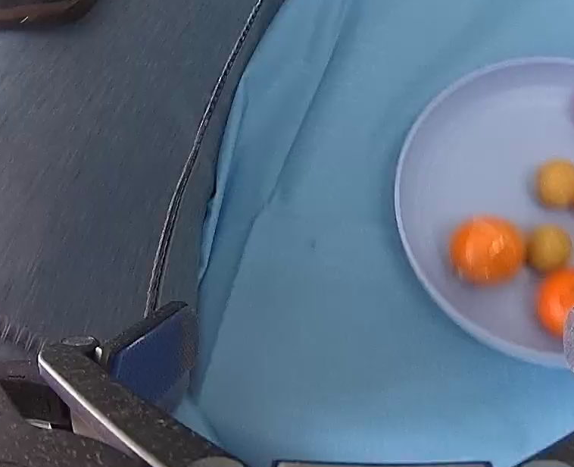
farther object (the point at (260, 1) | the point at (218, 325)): The point at (260, 1).
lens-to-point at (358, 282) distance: 12.4 in.
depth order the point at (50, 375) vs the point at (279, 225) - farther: The point at (279, 225).
